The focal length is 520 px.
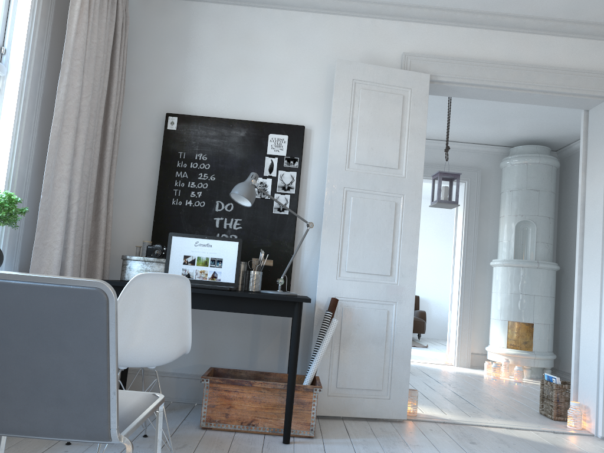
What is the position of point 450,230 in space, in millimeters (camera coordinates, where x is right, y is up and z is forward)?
(3029, 118, 10680)

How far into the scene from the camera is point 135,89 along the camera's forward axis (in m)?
3.63

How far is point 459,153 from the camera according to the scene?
22.1 ft

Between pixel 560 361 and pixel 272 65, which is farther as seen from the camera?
pixel 560 361

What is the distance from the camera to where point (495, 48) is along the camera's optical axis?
3.71m

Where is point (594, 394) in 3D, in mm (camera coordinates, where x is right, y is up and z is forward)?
(1975, -1073, 3534)

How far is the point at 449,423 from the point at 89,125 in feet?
9.62

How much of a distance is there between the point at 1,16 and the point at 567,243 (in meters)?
6.19

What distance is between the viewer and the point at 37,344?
114cm

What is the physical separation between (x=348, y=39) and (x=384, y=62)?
302 millimetres

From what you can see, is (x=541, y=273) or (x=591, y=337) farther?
(x=541, y=273)

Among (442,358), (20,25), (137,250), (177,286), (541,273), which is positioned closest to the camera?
(177,286)

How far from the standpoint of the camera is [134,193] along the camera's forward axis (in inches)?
140

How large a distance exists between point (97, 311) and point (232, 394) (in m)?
1.87

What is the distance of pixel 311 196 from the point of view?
358 centimetres

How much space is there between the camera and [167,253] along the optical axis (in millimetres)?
3141

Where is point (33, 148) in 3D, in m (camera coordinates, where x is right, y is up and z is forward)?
(-1.47, 0.48, 2.85)

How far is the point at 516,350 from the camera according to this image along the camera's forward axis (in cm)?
594

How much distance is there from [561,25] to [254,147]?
7.58 ft

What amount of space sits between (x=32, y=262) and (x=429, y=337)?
899 centimetres

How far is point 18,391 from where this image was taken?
115cm

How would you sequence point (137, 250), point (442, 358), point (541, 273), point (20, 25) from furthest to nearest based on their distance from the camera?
point (442, 358), point (541, 273), point (137, 250), point (20, 25)
